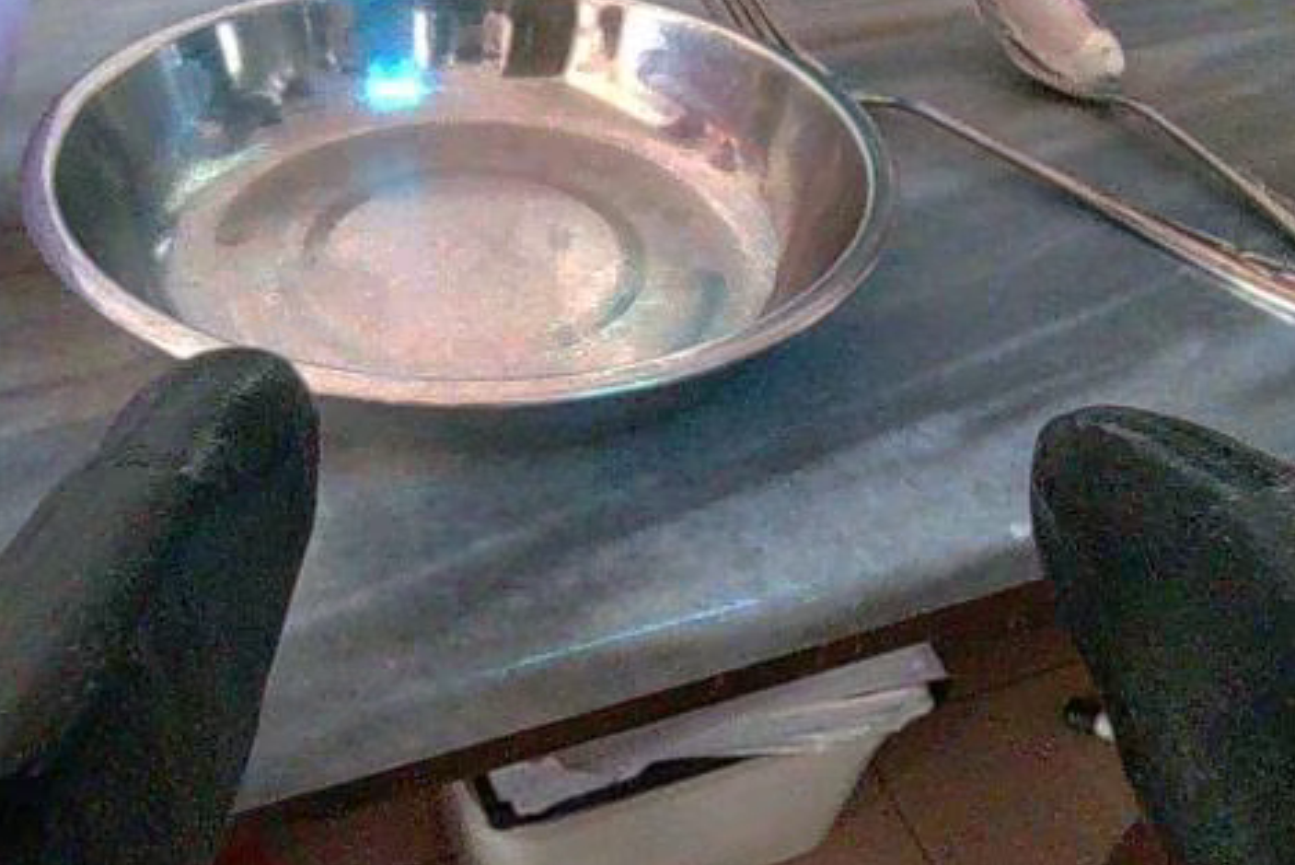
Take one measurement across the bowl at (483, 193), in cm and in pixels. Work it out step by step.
Physical span ≈ 15.0 cm
Endpoints: (23, 193), (890, 193)
Span in the image = 890 - 23 = 867 px
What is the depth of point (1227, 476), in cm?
7.9
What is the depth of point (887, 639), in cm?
18.2
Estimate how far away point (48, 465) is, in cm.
17.2
